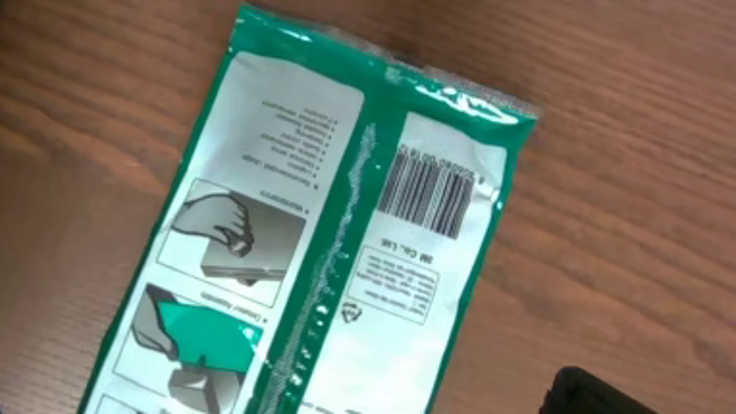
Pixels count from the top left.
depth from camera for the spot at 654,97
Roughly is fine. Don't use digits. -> Thirty-one centimetres
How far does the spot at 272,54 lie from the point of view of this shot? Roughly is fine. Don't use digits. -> Twenty-seven centimetres
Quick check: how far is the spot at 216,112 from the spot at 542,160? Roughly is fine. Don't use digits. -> Fifteen centimetres
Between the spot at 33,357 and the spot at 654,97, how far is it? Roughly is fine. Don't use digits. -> Thirty centimetres
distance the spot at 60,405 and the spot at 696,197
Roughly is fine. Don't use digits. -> Thirty centimetres
